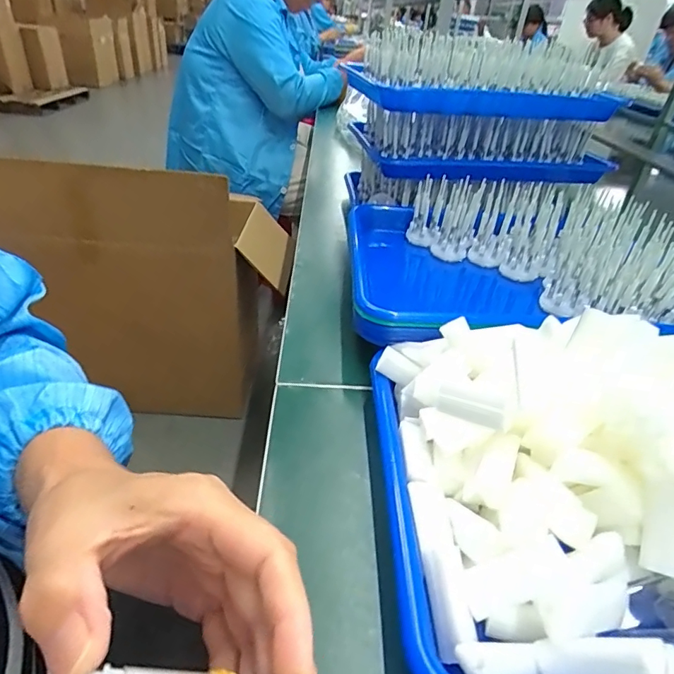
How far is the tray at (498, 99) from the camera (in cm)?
61.9
